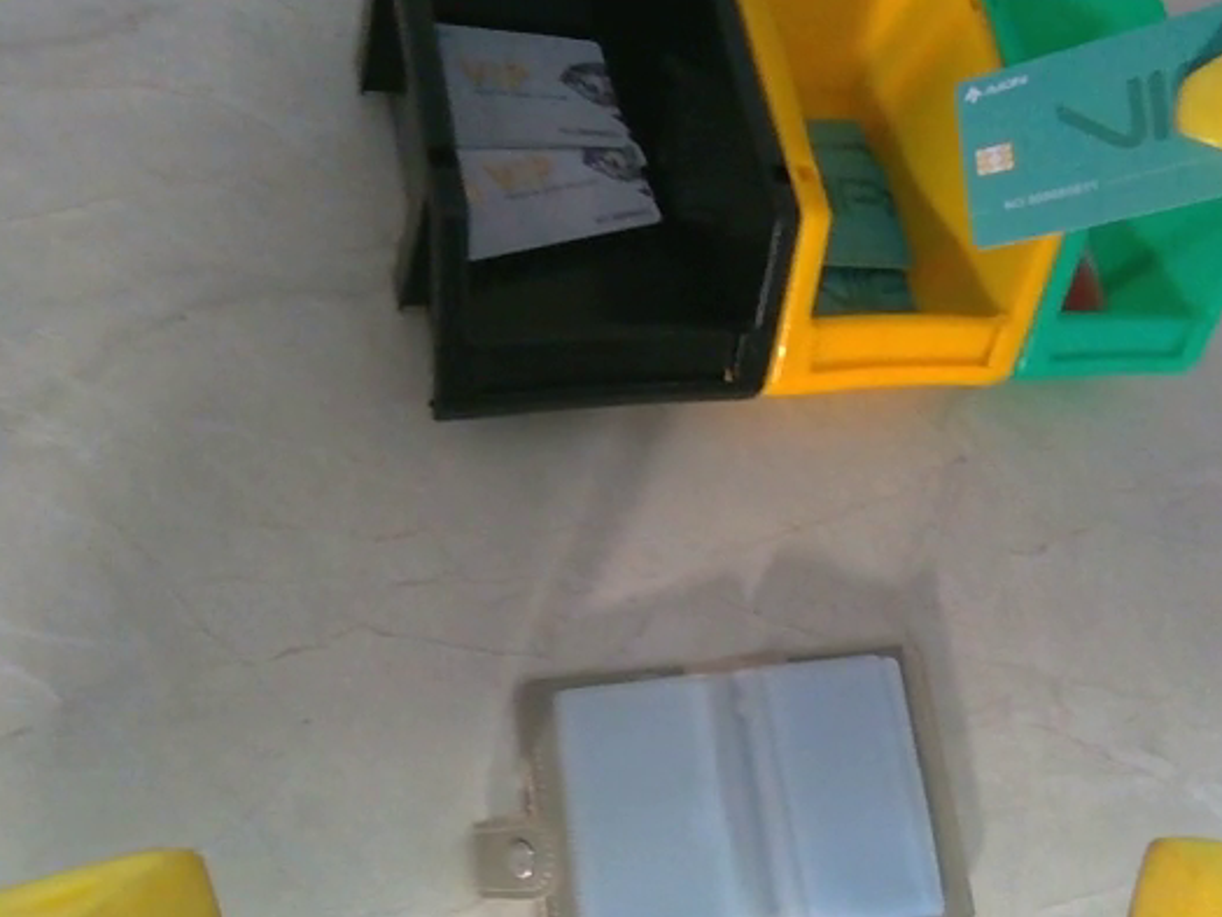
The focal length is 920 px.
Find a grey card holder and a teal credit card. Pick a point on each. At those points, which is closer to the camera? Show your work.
Grey card holder: at (733, 822), depth ≈ 31.0 cm
Teal credit card: at (1069, 141), depth ≈ 28.1 cm
Depths: 28.1 < 31.0
Answer: teal credit card
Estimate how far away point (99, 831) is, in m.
0.247
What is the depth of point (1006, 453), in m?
0.414
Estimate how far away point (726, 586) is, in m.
0.342
